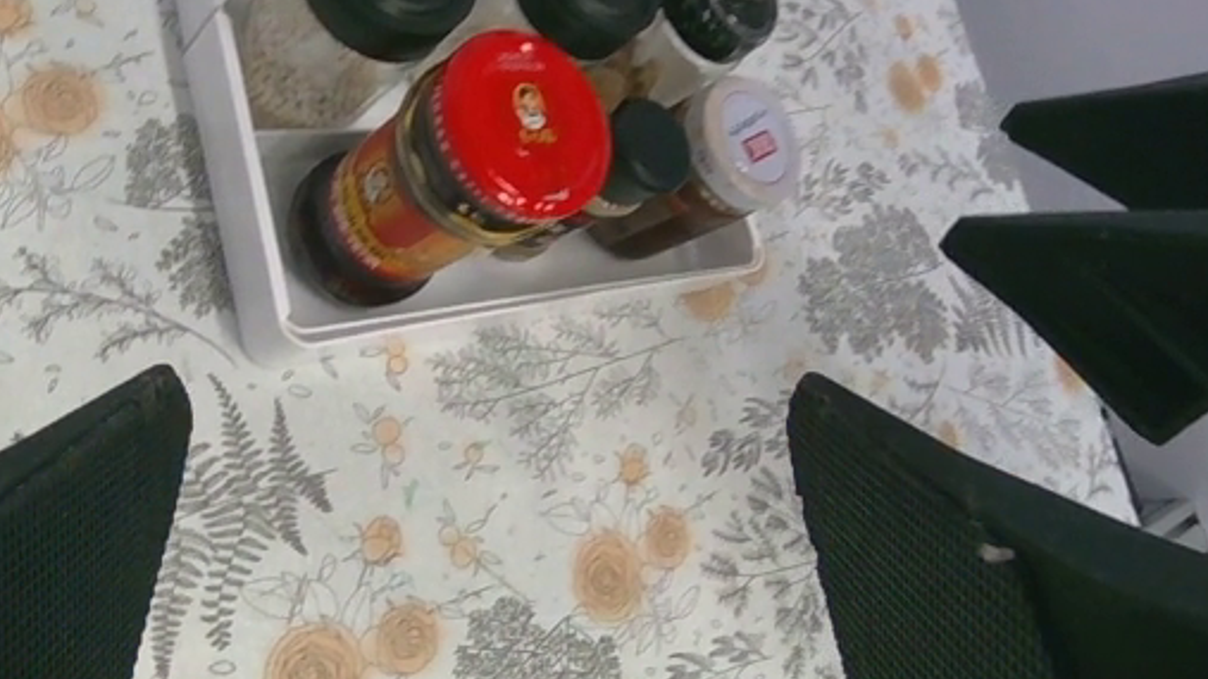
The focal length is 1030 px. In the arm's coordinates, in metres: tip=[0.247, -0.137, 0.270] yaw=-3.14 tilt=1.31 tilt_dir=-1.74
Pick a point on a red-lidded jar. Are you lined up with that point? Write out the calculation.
Red-lidded jar: at (482, 165)
Spot straight below the gripper: (85, 545)
Gap right in the picture ≈ 0.070 m
Gap up in the picture ≈ 0.106 m
Picture right, in the arm's axes = (cos(yaw), sin(yaw)) = (cos(-3.14), sin(-3.14)) = (-1.000, -0.002)
Picture up, in the arm's axes = (-sin(yaw), cos(yaw)) = (0.002, -1.000)
Move = gap right * picture right + gap up * picture up = 0.070 * (-1.000, -0.002) + 0.106 * (0.002, -1.000) = (-0.070, -0.106) m
Target = tip + move = (0.247, -0.137) + (-0.070, -0.106) = (0.177, -0.243) m
Length of the move = sqrt((-0.070)^2 + (-0.106)^2) = 0.127 m
Lined up (within 0.02 m)? 0.127 >= 0.02, so no
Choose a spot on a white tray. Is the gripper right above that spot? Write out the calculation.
White tray: at (573, 265)
Spot straight below the gripper: (85, 545)
Gap right in the picture ≈ 0.207 m
Gap up in the picture ≈ 0.148 m
Picture right, in the arm's axes = (cos(yaw), sin(yaw)) = (cos(-3.14), sin(-3.14)) = (-1.000, -0.002)
Picture up, in the arm's axes = (-sin(yaw), cos(yaw)) = (0.002, -1.000)
Move = gap right * picture right + gap up * picture up = 0.207 * (-1.000, -0.002) + 0.148 * (0.002, -1.000) = (-0.207, -0.148) m
Target = tip + move = (0.247, -0.137) + (-0.207, -0.148) = (0.040, -0.285) m
Length of the move = sqrt((-0.207)^2 + (-0.148)^2) = 0.254 m
Lined up (within 0.02 m)? 0.254 >= 0.02, so no
